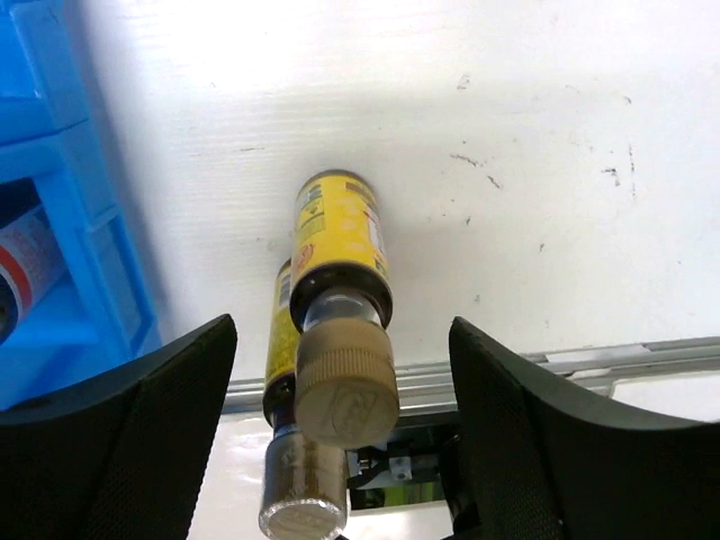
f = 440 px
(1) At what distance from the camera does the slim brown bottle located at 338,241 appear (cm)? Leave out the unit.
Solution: 16.4
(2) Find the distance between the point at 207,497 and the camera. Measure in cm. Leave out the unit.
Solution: 35.8
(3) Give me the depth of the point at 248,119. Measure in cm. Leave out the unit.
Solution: 22.0
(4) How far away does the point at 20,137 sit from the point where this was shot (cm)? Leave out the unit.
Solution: 15.4
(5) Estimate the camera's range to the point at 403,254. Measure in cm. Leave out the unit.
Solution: 26.4
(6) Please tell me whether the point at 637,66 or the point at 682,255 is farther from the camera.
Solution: point at 682,255
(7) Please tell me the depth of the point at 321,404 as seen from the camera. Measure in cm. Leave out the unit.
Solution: 11.3
